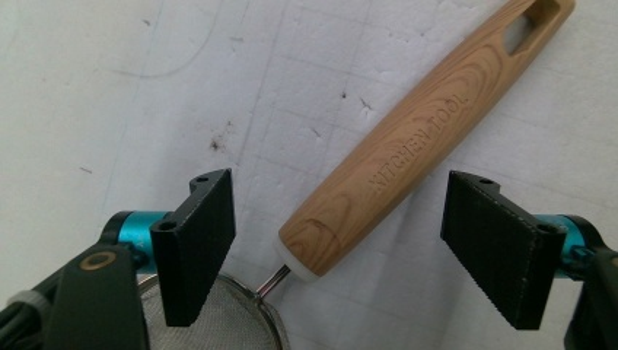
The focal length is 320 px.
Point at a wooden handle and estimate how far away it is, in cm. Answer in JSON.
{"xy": [436, 114], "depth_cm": 9.6}
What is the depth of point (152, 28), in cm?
12.6
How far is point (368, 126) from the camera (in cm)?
11.5
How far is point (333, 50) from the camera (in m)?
0.12
